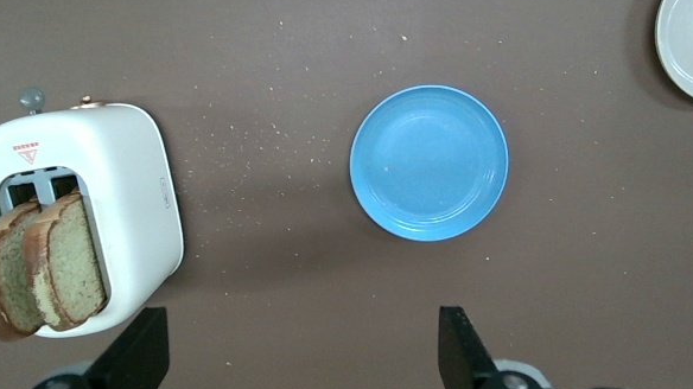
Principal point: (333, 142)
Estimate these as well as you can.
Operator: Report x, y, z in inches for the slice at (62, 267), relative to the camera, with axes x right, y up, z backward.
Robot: (-9.1, -4.2, -15.2)
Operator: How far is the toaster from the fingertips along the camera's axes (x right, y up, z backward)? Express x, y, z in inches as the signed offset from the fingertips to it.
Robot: (-8.3, 2.2, -10.7)
